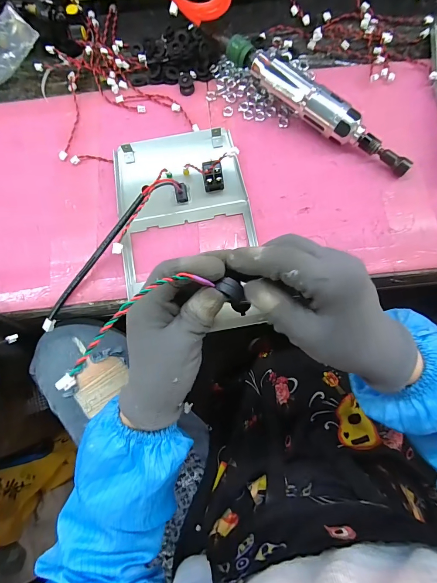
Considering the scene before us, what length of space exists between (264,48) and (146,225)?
29.7cm

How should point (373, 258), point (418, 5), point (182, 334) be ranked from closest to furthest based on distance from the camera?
1. point (182, 334)
2. point (373, 258)
3. point (418, 5)

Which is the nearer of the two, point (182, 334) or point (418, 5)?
point (182, 334)

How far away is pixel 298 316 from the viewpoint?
0.730ft

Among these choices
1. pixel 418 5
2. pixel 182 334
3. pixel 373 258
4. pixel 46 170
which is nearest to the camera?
pixel 182 334

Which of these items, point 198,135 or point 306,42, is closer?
point 198,135

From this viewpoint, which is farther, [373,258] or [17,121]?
[17,121]

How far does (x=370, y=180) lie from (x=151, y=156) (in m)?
0.258

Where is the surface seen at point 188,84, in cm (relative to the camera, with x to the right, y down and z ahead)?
(-3.9, -26.9, 41.1)

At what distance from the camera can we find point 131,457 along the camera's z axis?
263 millimetres

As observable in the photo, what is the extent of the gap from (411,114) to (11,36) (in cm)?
52.5

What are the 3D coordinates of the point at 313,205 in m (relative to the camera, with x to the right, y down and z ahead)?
(0.110, -0.099, 0.365)

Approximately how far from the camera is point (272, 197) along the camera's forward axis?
37.4cm

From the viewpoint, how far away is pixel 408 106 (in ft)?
1.283

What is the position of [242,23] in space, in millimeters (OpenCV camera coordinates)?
(35, -383, 452)

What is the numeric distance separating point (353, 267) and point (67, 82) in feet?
1.454

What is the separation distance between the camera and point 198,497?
40.0 cm

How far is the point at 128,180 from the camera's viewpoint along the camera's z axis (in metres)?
0.372

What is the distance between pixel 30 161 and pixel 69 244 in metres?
0.128

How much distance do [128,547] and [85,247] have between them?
0.978ft

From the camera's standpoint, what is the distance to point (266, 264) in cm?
21.7

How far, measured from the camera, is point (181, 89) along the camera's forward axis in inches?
16.10

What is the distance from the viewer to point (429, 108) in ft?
1.261
